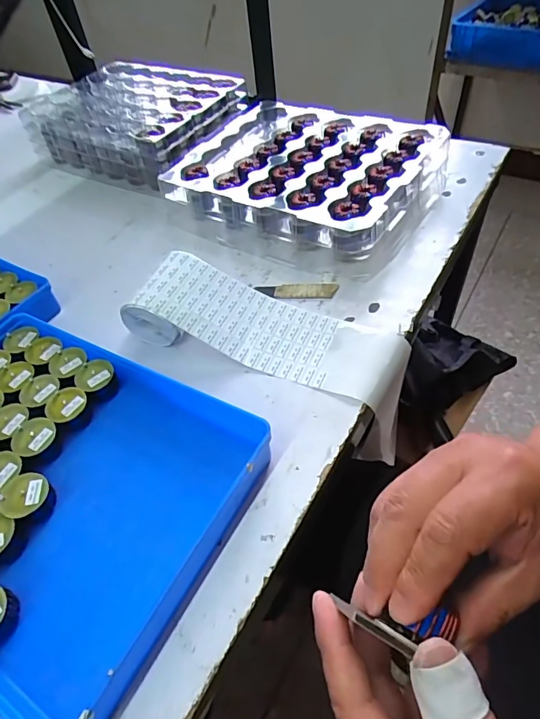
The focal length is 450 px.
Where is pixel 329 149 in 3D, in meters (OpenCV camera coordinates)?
(0.077, -0.272, 0.577)

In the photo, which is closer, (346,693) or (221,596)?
(346,693)

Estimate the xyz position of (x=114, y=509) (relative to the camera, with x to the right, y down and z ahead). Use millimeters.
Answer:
(-123, 119, 354)

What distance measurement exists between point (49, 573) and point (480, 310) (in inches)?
56.21

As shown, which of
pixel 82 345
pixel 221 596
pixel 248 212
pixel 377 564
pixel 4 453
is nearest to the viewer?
pixel 377 564

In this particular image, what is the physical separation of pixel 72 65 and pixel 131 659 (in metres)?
1.050

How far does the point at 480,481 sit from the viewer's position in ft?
0.679

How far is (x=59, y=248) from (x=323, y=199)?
355 millimetres

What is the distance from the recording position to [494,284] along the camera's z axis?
147.9cm

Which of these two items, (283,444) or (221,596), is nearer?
(221,596)

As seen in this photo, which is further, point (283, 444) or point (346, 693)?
point (283, 444)

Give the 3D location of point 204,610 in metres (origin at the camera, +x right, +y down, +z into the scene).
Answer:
(-0.044, 0.170, 0.302)

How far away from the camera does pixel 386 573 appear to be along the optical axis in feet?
0.709

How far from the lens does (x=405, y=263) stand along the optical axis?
0.510 m

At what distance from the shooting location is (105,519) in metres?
0.349

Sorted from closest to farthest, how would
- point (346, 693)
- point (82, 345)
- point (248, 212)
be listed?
point (346, 693) < point (82, 345) < point (248, 212)

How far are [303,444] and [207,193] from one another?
0.350 m

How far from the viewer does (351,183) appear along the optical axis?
1.702ft

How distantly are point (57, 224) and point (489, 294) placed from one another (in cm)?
132.1

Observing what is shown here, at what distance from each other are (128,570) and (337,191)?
43.4 centimetres

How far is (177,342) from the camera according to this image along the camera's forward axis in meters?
0.463

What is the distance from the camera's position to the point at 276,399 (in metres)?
0.407

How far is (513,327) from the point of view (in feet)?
4.570
